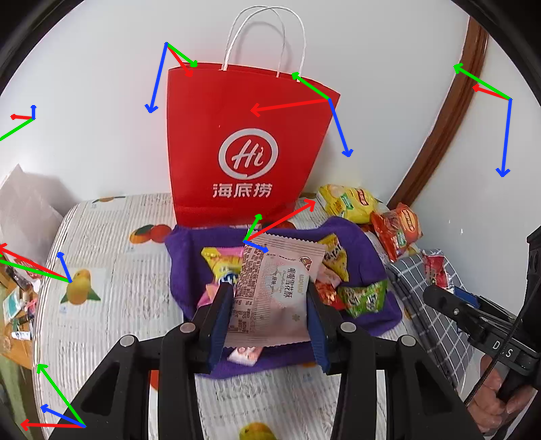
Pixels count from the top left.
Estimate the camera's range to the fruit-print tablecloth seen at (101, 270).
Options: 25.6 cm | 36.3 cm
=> 25.6 cm
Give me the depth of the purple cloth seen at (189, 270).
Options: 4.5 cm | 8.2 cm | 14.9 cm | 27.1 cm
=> 27.1 cm
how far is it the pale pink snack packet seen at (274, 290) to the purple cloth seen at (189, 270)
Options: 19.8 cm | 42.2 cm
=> 19.8 cm
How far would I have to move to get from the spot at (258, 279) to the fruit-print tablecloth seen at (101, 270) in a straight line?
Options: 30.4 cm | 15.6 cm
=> 30.4 cm
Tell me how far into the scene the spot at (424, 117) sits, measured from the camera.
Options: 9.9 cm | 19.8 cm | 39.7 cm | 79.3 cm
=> 39.7 cm
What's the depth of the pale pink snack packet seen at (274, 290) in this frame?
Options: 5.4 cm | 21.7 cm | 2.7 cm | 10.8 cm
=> 10.8 cm
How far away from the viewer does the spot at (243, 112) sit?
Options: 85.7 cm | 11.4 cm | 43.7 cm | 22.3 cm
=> 22.3 cm
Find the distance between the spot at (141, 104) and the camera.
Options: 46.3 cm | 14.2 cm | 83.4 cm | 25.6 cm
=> 25.6 cm
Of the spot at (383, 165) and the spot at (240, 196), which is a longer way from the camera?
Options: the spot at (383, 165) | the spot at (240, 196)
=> the spot at (383, 165)
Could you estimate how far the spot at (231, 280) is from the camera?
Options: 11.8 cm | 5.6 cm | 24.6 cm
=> 24.6 cm
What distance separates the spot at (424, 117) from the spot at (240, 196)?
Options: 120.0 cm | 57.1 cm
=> 57.1 cm
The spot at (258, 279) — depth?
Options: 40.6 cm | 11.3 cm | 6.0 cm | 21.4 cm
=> 11.3 cm
